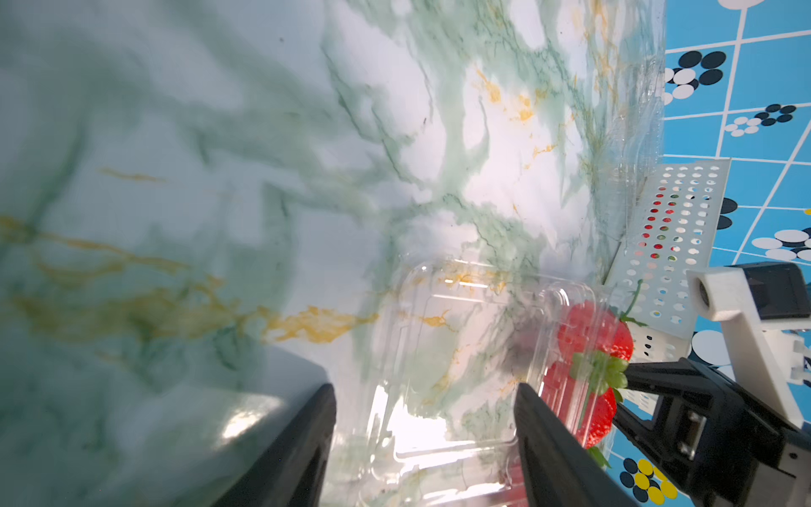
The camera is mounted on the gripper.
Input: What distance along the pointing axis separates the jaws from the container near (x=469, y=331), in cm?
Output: That'd be 5.3 centimeters.
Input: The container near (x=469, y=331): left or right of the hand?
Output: The answer is right.
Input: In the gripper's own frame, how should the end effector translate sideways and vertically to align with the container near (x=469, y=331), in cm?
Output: The gripper should go 2.7 centimeters to the right and 2.3 centimeters down.
